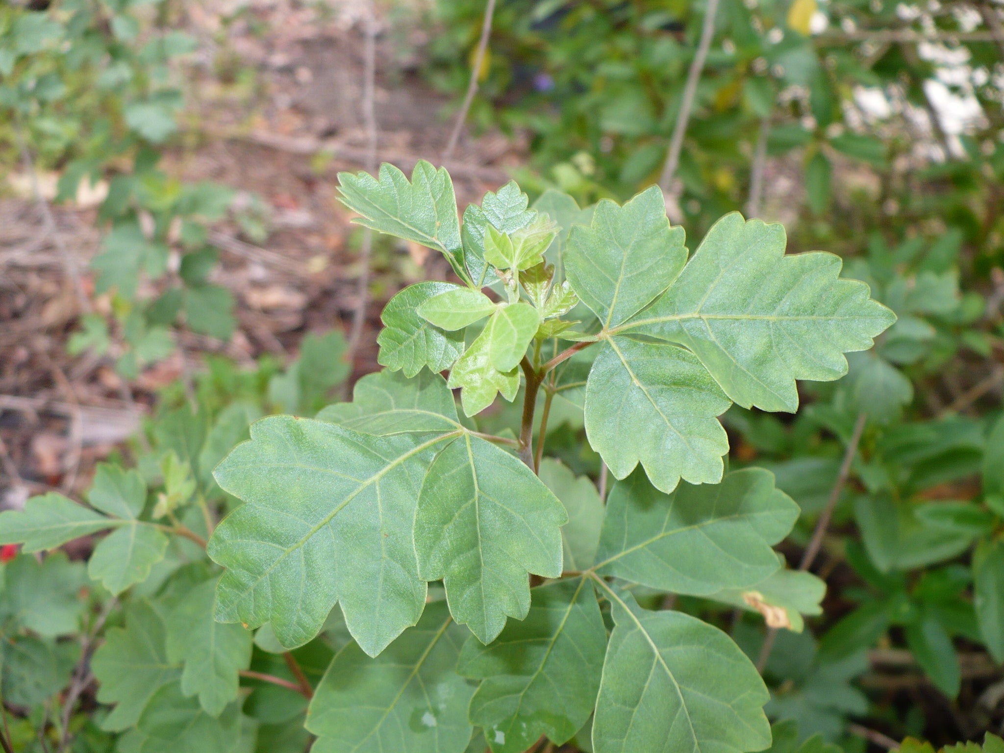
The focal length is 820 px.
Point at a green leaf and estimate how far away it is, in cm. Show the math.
Location: (765, 314)
Edge pixels: (666, 292), (877, 335)
Size in pixels = √((877 − 666)² + (335 − 292)²) = 215 px
Physical size ≈ 4.0 cm
Depth = focal length × physical size ÷ size in pixels = 820 × 4.0 ÷ 215 = 15.3 cm
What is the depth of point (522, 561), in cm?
15.0
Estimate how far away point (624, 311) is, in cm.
15.7
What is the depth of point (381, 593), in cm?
15.0
